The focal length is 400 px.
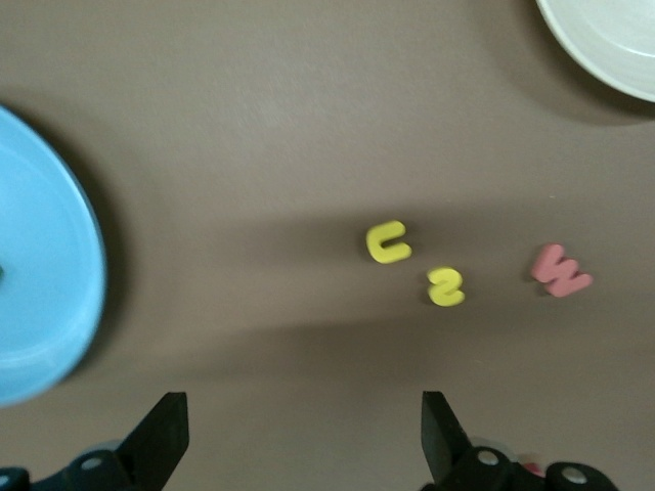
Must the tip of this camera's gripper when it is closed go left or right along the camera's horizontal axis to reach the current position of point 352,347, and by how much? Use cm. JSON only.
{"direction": "right", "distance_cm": 2.5}

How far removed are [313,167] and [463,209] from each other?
0.096m

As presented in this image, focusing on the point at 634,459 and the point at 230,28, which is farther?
the point at 634,459

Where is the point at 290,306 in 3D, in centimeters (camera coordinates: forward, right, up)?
(26.2, -2.7, -3.7)

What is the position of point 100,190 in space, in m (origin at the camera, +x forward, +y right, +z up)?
(0.246, -0.144, 0.037)

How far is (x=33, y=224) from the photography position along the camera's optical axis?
243 millimetres

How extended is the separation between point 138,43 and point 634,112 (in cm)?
29.4

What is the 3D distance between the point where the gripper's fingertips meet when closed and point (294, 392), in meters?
0.118

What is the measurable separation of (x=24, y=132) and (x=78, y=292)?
9.7 centimetres

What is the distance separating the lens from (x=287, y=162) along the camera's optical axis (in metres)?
0.242

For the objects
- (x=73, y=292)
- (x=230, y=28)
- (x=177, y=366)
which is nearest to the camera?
(x=230, y=28)

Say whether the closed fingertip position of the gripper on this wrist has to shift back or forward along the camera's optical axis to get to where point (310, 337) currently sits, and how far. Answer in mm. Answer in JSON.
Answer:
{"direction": "forward", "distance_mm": 102}

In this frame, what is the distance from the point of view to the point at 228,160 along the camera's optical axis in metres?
0.242

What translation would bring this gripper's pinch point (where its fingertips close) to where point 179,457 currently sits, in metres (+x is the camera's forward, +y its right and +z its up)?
(-0.022, -0.044, -0.013)

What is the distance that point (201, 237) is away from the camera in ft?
0.827

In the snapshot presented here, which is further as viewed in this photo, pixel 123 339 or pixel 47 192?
pixel 123 339

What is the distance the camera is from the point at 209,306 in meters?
0.262

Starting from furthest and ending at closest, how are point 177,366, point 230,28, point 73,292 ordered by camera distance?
point 177,366 > point 73,292 > point 230,28

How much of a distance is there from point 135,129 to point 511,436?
0.324 meters

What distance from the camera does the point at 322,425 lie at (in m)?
0.280

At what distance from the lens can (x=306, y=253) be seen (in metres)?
0.254

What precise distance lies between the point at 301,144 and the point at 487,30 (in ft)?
0.410

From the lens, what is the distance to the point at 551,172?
0.241 m

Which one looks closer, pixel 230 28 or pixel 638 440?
pixel 230 28

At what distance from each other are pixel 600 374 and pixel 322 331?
0.631 ft

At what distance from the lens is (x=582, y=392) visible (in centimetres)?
27.2

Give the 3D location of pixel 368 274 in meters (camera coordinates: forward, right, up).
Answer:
(0.256, 0.025, -0.016)
